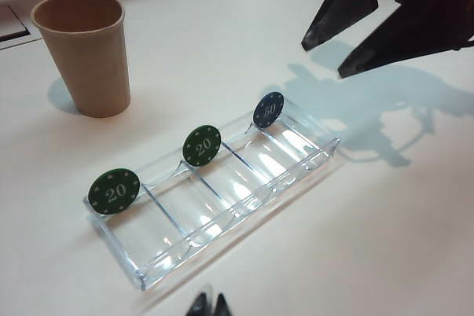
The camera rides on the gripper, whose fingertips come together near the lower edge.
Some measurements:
> Estimate the straight-line distance from the gripper tips to the blue chip @ (x=268, y=109).
27.0 cm
